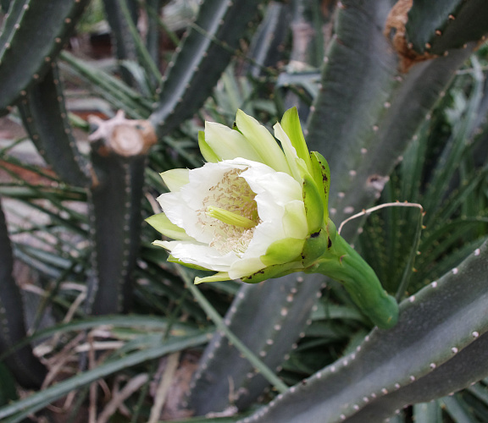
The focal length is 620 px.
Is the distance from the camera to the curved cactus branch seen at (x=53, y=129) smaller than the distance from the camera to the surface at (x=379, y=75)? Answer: Nope.
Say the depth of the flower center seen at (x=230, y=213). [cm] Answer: 32.6 cm.
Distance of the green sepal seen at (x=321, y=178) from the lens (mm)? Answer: 334 mm.
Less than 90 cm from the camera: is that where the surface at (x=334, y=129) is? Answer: Yep.
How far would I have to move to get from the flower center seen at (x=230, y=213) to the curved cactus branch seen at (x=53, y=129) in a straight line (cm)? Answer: 37.7 cm.
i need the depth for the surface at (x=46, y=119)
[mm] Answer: 635 mm.
